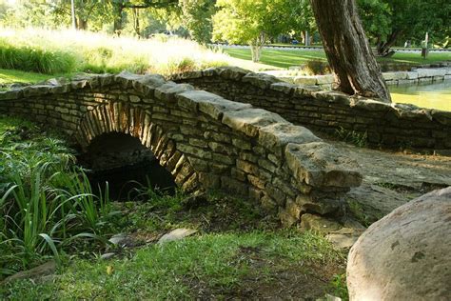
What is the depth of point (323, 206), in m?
3.668
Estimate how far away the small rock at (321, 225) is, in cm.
357.4
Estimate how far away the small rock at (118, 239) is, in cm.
454.5
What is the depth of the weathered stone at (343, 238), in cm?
332.3
